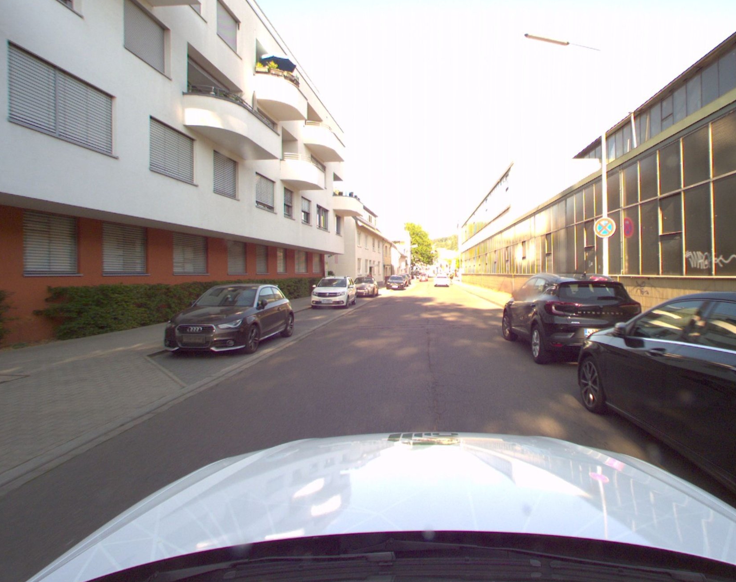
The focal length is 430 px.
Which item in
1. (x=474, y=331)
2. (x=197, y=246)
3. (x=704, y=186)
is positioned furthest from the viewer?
(x=197, y=246)

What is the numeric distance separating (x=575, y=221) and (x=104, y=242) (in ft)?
52.0

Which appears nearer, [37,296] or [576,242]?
[37,296]

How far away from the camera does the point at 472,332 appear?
11.1 m

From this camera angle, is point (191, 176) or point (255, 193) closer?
point (191, 176)

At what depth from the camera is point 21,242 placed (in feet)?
36.1

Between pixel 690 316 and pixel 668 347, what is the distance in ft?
0.95

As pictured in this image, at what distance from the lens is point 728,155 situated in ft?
23.9

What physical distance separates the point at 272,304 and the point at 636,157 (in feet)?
33.8

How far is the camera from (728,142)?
7.32 metres

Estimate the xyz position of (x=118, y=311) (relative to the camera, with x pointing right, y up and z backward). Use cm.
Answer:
(-680, -52, -1287)

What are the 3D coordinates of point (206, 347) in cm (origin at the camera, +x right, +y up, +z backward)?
(-303, -104, -871)

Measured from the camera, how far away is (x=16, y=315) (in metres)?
11.0

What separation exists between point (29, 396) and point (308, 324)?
28.6ft

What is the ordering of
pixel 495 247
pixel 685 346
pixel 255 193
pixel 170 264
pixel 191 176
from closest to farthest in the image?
pixel 685 346 < pixel 191 176 < pixel 170 264 < pixel 255 193 < pixel 495 247

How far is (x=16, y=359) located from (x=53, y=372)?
1.86 meters

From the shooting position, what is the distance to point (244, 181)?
18608 millimetres

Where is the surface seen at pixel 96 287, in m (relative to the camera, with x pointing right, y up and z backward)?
(-7.25, 0.12, -12.64)

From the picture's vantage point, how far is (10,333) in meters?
10.3

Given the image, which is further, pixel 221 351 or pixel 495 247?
pixel 495 247

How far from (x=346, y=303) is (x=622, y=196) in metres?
12.4

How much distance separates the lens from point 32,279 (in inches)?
446

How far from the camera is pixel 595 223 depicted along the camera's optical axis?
1203cm
